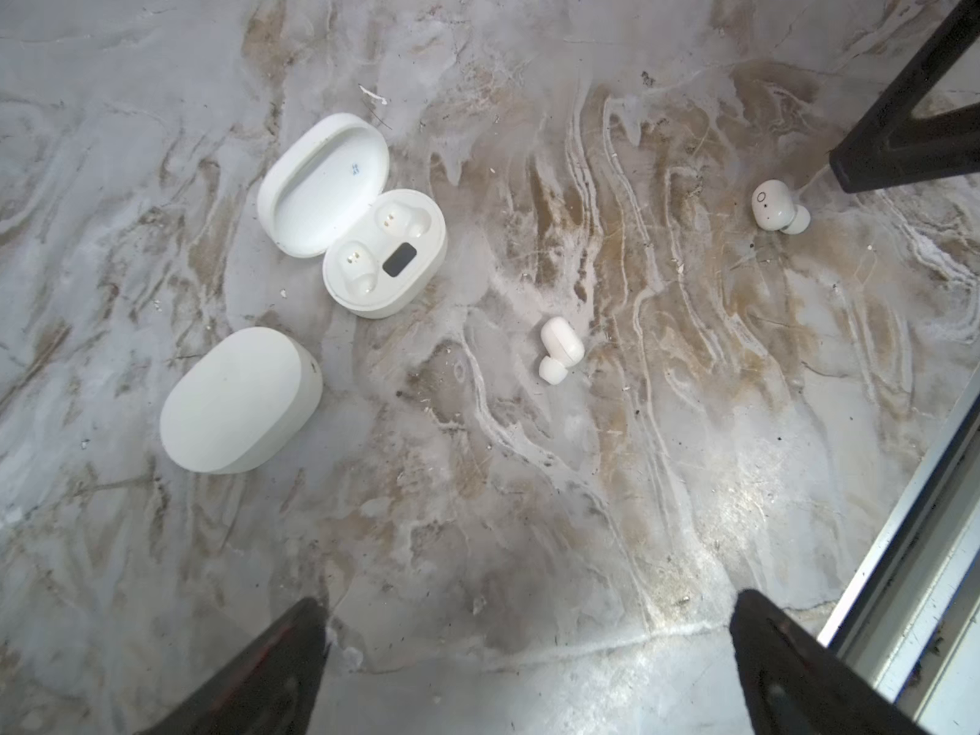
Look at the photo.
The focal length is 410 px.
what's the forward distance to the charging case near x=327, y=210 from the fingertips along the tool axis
12.8 cm.
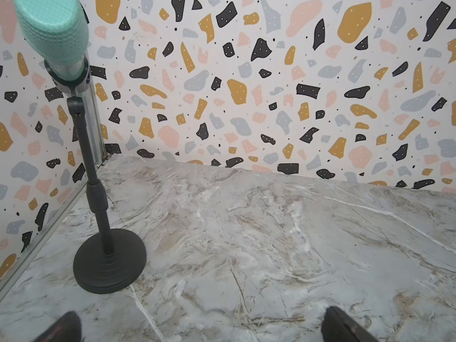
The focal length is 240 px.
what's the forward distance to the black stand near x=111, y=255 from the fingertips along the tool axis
24.8 cm.
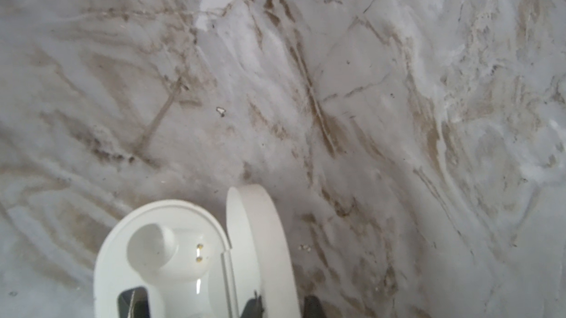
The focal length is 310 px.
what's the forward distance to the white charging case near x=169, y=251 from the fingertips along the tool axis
1.3 cm.
